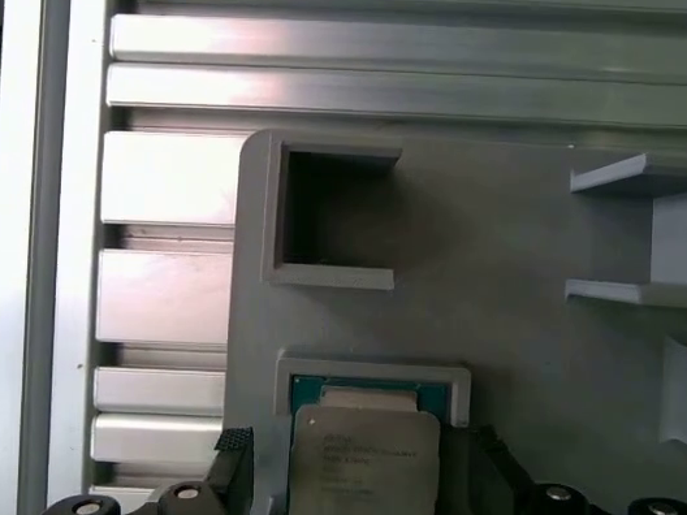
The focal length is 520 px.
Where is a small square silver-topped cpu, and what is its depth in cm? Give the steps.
Position in the image: (364, 463)
Opposite edges: (289, 470), (437, 479)
Size in pixels = sqrt((437 - 289)^2 + (479 - 470)^2) = 148 px
Physical size ≈ 4.3 cm
Distance = focal length * physical size / size in pixels = 520 * 4.3 / 148 = 15.1 cm
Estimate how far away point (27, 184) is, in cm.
17.2
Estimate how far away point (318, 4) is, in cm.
17.6
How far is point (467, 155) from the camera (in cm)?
16.7
